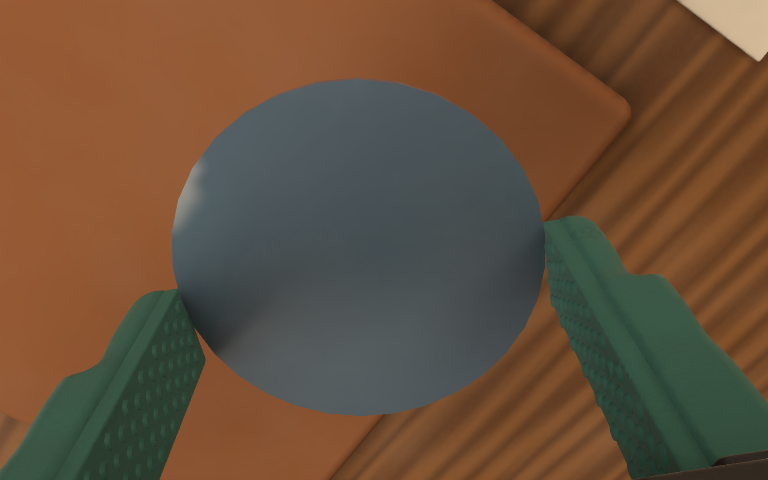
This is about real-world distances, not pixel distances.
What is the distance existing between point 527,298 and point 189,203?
0.075m

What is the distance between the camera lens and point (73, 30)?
0.197 metres

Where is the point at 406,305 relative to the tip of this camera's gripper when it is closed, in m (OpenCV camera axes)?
(0.009, 0.003, -0.001)

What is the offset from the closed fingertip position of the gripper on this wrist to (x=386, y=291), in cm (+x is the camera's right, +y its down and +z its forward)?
(0.4, -0.1, -0.2)

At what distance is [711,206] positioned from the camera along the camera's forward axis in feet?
0.768

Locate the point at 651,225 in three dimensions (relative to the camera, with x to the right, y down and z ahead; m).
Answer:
(0.092, -0.005, 0.237)

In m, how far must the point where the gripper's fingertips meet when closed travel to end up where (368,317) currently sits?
0.005

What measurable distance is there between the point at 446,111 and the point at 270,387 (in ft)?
0.249

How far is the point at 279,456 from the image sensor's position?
10.37 inches

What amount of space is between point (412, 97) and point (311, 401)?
7.6cm

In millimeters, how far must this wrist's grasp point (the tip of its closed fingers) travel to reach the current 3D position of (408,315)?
10

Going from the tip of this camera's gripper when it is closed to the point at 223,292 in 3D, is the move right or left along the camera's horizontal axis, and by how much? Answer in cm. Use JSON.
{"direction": "left", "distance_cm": 3.1}

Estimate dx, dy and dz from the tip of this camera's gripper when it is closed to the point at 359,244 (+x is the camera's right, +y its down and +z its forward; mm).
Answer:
(-1, -11, -7)

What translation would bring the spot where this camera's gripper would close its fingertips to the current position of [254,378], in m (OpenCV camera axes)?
(-0.026, 0.020, 0.007)

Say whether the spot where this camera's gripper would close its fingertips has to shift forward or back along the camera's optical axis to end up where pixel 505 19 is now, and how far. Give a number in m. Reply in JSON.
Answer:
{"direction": "forward", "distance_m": 0.046}

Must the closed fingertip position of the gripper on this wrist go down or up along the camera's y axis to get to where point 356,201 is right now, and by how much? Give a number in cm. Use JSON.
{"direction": "up", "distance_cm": 2.0}

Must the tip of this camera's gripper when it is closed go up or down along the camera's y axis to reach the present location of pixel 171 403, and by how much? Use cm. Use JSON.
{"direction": "down", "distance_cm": 2.0}

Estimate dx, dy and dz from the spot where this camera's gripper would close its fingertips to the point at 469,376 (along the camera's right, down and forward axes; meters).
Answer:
(0.024, 0.020, 0.007)

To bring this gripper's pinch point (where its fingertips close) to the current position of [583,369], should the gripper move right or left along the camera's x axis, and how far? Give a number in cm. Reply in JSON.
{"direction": "right", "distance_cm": 4.0}

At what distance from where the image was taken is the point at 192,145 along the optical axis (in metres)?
0.212
